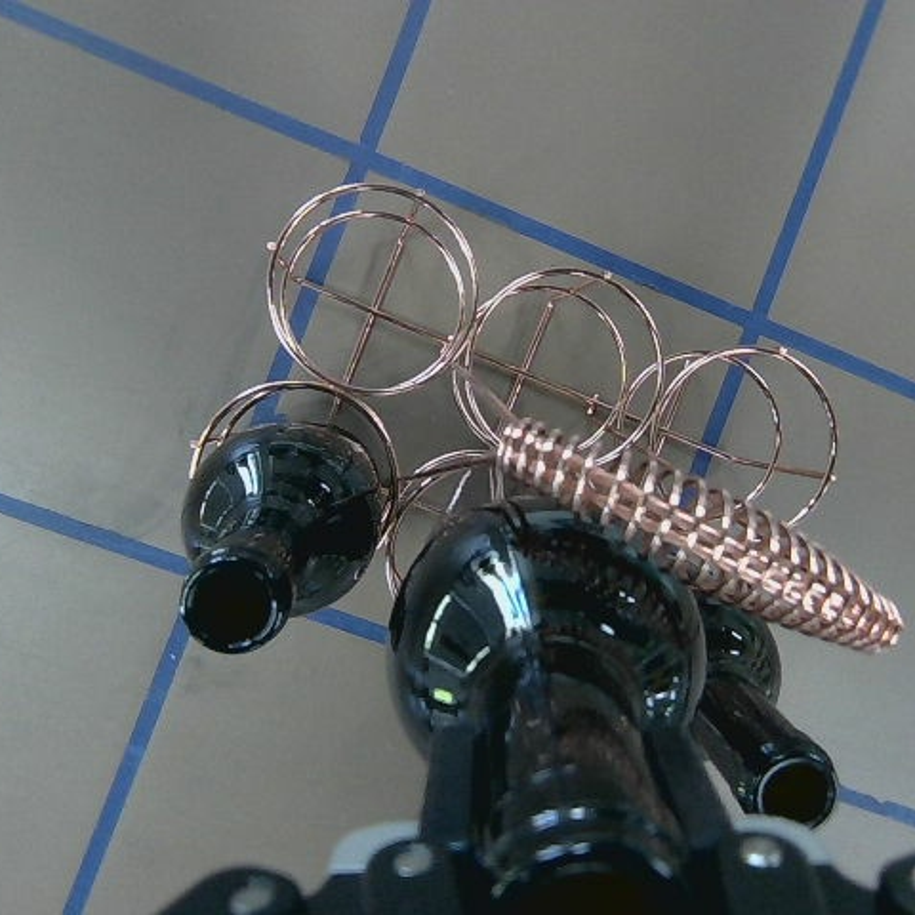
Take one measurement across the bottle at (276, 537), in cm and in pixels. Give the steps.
Real span ≈ 6.8 cm
Endpoints: (183, 536), (375, 540)
Span in the image = √((375 − 183)² + (540 − 536)²) = 192 px
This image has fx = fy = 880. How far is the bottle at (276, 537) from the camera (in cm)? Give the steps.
Distance = focal length × real span ÷ span in the image = 880 × 6.8 ÷ 192 = 31.2 cm
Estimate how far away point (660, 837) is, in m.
0.113
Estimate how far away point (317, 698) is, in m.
0.487
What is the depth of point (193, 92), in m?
0.456
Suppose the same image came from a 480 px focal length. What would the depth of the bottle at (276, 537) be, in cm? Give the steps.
Distance = focal length × real span ÷ span in the image = 480 × 6.8 ÷ 192 = 17.0 cm
